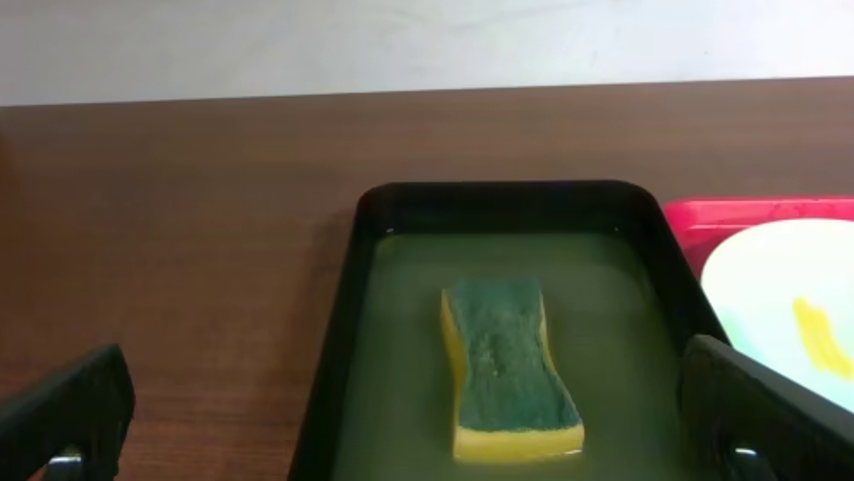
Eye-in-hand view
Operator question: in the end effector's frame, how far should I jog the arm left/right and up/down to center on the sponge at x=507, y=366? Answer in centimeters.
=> Right 4.7 cm / down 12.3 cm.
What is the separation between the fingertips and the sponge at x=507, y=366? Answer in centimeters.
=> 18.0 cm.
